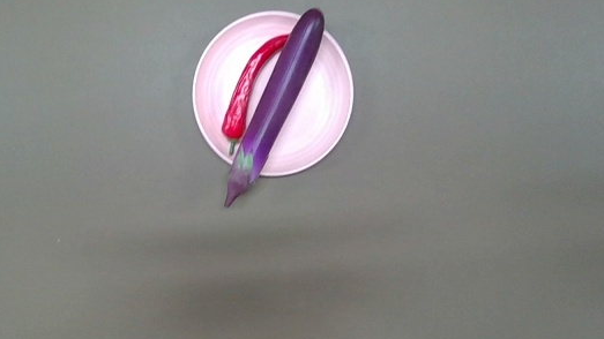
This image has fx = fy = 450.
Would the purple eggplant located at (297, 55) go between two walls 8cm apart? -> Yes.
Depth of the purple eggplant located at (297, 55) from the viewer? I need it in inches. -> 20.3in.
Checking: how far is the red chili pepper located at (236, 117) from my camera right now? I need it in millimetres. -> Approximately 551mm.
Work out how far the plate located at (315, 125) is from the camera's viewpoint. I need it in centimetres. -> The camera is 57.0cm from the plate located at (315, 125).
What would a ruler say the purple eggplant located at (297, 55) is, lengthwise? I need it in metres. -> 0.252m, roughly.
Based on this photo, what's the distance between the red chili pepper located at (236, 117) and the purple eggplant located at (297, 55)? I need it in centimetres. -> That's roughly 10.3cm.
